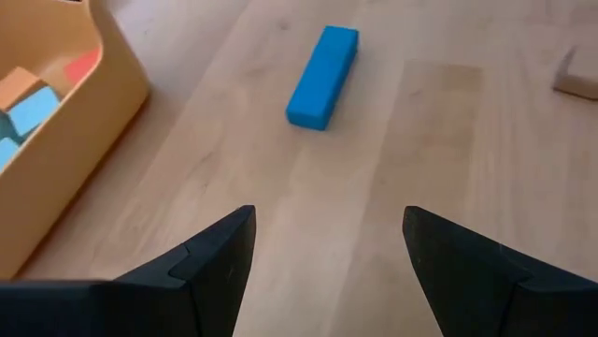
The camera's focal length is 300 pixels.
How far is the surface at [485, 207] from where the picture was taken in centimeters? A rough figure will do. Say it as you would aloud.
Fifteen centimetres
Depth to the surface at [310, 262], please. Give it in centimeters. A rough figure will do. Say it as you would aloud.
Sixteen centimetres
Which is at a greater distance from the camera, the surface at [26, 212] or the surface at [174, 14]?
The surface at [174, 14]
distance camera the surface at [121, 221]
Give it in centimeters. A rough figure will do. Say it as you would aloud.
Eighteen centimetres
